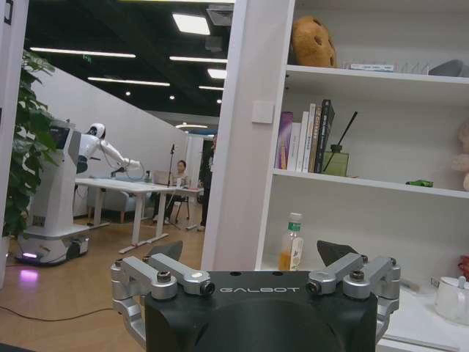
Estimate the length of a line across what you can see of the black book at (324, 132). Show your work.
True size: about 24.7 cm
Edges: (320, 172), (329, 100)
Apparent size = sqrt((329 - 320)^2 + (172 - 100)^2) = 73 px
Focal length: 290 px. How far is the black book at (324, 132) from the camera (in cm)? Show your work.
Depth = focal length * true size / apparent size = 290 * 24.7 / 73 = 98.1 cm
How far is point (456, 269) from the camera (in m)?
1.082
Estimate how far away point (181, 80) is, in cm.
685.3
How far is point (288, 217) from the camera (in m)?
1.178
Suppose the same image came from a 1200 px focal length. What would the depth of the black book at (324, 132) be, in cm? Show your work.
Depth = focal length * true size / apparent size = 1200 * 24.7 / 73 = 406.0 cm
